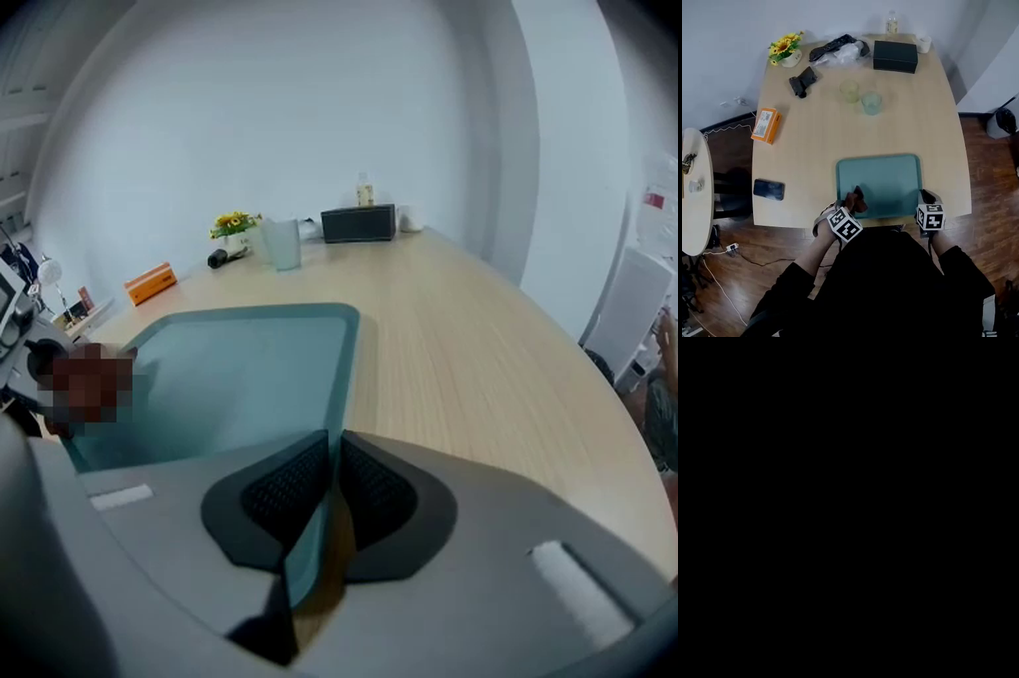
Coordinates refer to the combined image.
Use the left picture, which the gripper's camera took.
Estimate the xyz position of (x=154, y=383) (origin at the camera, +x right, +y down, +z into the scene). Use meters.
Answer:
(-0.202, 0.049, 0.170)

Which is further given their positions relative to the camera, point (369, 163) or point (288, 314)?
point (369, 163)

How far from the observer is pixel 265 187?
28.62 inches

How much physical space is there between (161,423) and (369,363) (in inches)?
7.27

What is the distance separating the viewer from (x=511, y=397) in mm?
112

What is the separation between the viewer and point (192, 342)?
0.225 metres

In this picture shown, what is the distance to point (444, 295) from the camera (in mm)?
236

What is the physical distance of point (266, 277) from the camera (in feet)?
1.279

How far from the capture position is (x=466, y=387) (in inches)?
5.04

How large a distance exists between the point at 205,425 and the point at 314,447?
9.4 cm

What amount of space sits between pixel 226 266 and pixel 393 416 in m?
0.645

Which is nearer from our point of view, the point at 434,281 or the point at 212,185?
the point at 434,281

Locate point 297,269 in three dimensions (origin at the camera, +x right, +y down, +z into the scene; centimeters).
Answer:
(-8.8, -14.7, 40.2)

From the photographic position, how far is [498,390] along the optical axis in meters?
0.120

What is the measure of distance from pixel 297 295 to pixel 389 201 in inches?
28.04

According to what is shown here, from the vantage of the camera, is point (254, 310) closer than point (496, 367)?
No

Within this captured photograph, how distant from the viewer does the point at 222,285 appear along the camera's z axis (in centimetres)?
40.4
